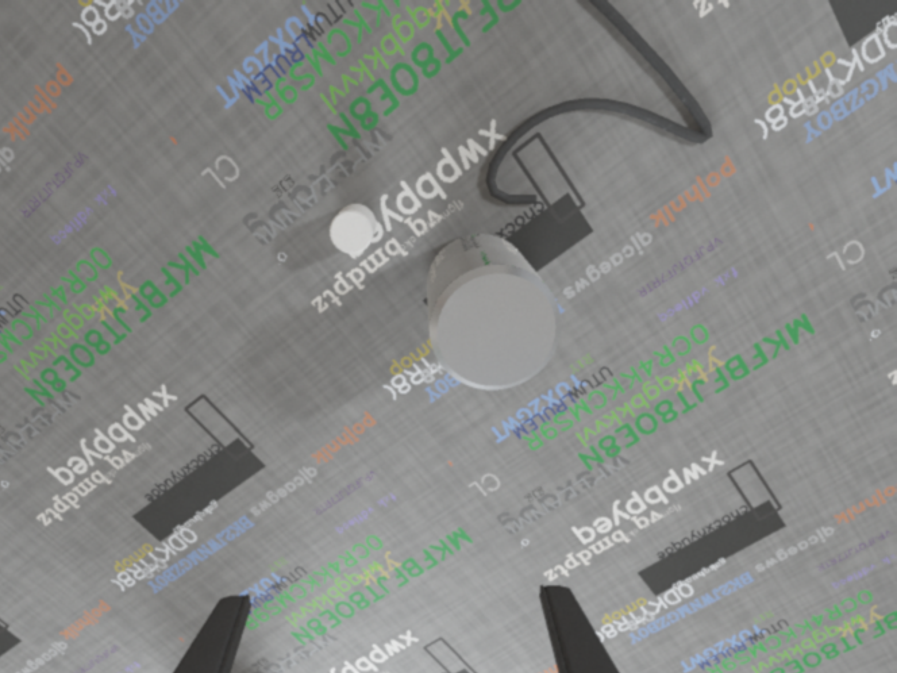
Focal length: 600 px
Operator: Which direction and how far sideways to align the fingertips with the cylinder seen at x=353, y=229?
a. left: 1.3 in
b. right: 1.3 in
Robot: a.
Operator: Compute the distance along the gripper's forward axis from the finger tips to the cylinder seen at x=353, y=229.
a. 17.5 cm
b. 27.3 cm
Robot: b.
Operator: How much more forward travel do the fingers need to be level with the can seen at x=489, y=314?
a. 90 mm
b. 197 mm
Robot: b.
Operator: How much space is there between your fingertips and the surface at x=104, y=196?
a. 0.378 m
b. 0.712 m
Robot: a.
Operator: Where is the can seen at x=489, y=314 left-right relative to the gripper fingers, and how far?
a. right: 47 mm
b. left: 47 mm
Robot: a.
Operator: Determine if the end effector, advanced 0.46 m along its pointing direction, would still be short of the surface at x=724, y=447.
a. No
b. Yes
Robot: a.
